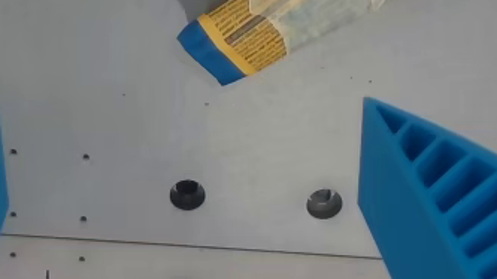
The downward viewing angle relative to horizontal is 63°.
